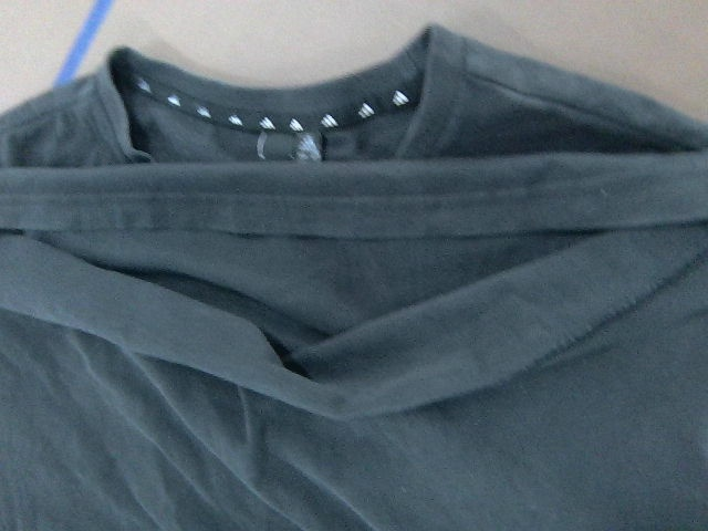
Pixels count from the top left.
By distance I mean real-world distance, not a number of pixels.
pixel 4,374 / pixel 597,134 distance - 40.4 cm
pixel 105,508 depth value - 35.0 cm
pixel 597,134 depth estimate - 22.9 cm
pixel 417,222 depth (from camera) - 25.3 cm
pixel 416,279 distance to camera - 26.2 cm
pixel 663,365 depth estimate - 23.3 cm
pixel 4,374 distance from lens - 36.1 cm
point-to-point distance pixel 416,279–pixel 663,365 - 11.9 cm
